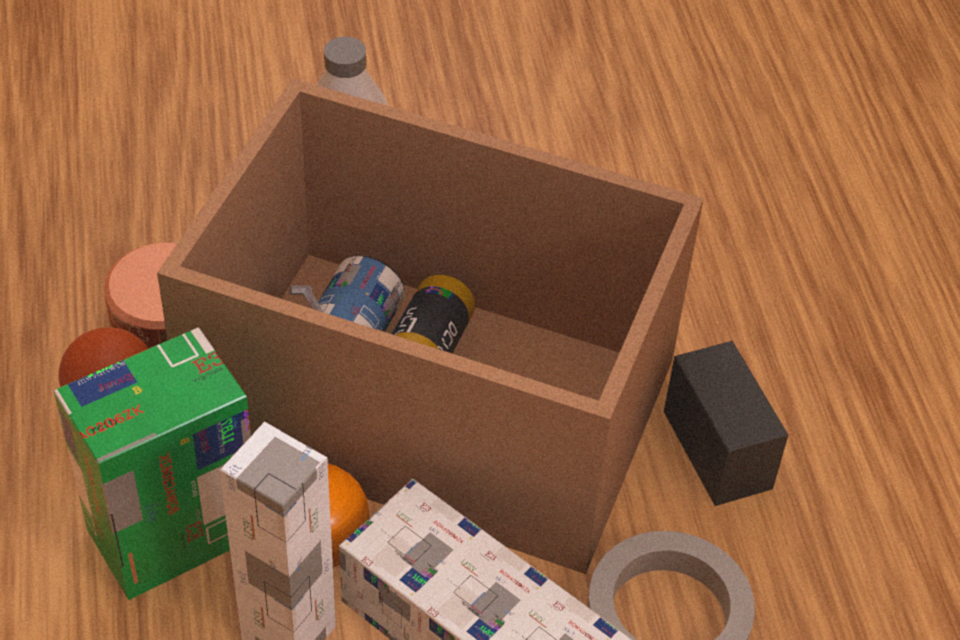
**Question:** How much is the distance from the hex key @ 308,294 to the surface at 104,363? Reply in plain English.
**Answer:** approx 6.0 inches

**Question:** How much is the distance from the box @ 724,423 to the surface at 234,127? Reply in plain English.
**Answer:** approx 19.9 inches

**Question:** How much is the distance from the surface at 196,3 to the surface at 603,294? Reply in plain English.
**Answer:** approx 20.3 inches

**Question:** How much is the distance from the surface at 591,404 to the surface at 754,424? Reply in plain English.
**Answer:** approx 6.9 inches

